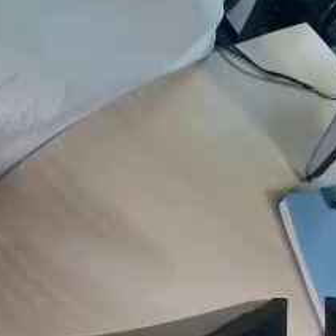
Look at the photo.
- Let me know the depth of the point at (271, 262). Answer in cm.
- 19.0 centimeters
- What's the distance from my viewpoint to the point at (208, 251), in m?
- 0.187 meters
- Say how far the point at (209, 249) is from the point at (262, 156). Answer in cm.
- 11.6 centimeters
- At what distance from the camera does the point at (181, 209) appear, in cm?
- 19.9 centimeters
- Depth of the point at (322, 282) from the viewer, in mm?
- 179 millimeters
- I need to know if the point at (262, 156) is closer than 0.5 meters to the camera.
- yes
